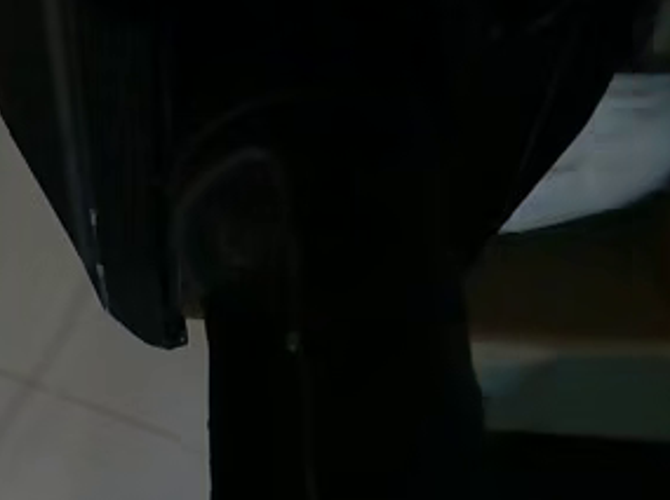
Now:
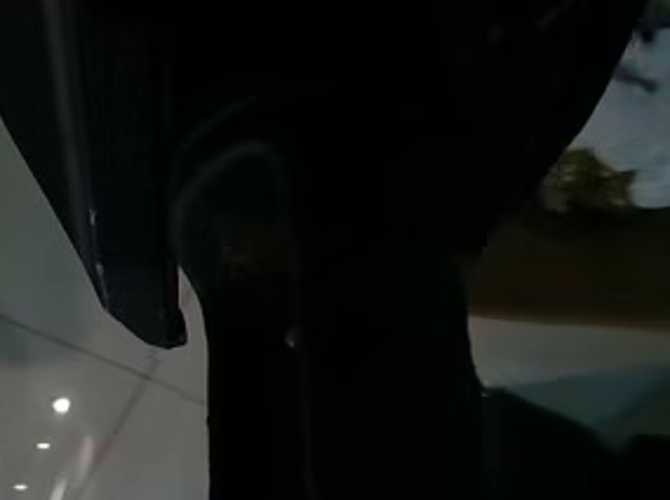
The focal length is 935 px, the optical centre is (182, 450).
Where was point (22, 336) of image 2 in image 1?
out of view
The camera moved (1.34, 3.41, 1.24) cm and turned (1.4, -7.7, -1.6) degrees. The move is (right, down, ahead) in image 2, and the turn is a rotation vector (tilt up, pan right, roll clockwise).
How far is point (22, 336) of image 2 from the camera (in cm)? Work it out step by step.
In image 1: out of view, so can't triangulate
Estimated depth ≈ 114.5 cm
